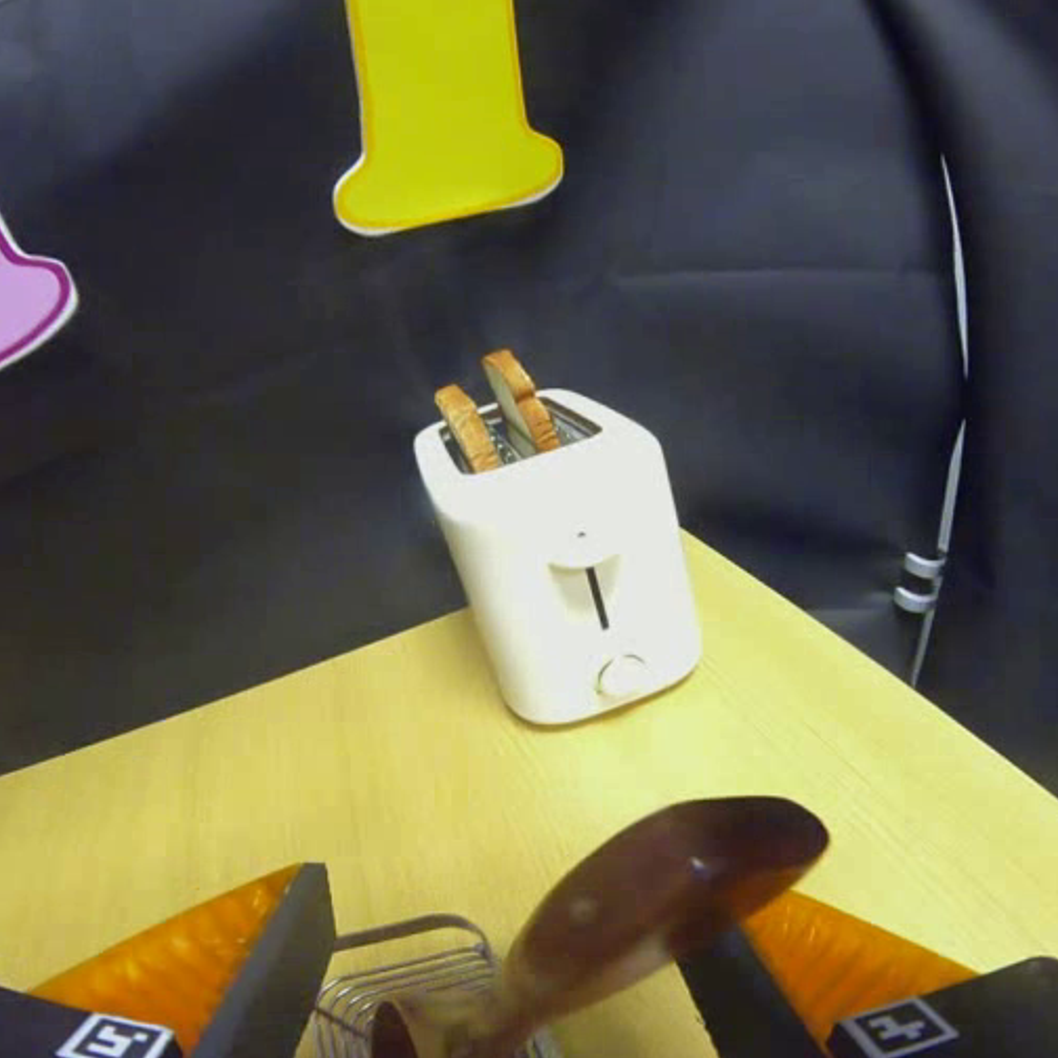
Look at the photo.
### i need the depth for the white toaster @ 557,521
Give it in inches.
approx. 12.2 inches

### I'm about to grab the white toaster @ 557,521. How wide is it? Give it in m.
approx. 0.115 meters

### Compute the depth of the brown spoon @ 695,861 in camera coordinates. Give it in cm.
approx. 8.1 centimeters

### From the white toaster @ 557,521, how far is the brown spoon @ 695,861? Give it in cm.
approx. 24.3 centimeters

